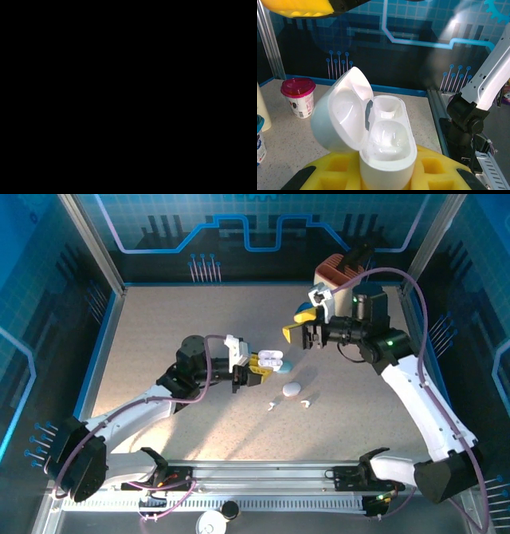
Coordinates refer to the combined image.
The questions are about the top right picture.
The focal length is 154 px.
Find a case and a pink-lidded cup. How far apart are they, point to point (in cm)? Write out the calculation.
Case: at (385, 143), depth ≈ 6.4 cm
Pink-lidded cup: at (297, 97), depth ≈ 43.4 cm
Offset in the image plane ≈ 24.4 cm
Depth offset = 43.4 − 6.4 = 37.0 cm
Total distance = √(offset in the image plane² + depth offset²) = √(24.4² + 37.0²) = 44.3 cm
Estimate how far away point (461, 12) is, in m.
0.558
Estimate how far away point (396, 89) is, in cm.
73.7
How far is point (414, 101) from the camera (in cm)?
63.1
